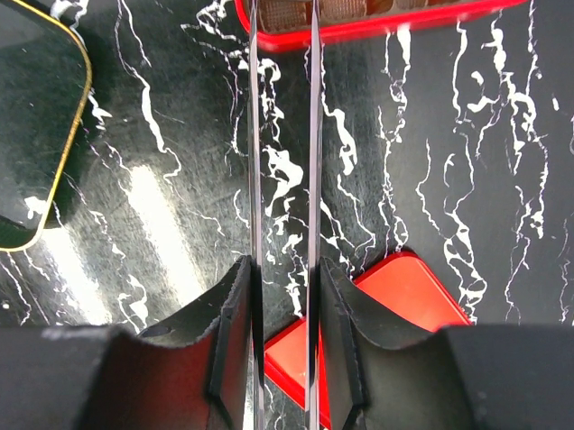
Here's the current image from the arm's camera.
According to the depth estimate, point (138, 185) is 290 millimeters from the camera.
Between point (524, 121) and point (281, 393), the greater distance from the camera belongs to point (281, 393).
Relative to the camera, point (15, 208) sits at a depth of 290 millimeters.
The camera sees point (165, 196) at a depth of 294 millimeters.
